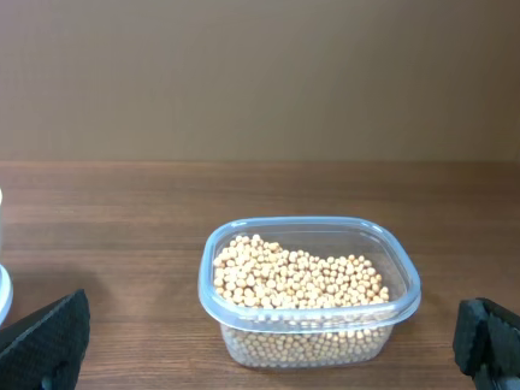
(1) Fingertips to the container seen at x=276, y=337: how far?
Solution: 7.3 inches
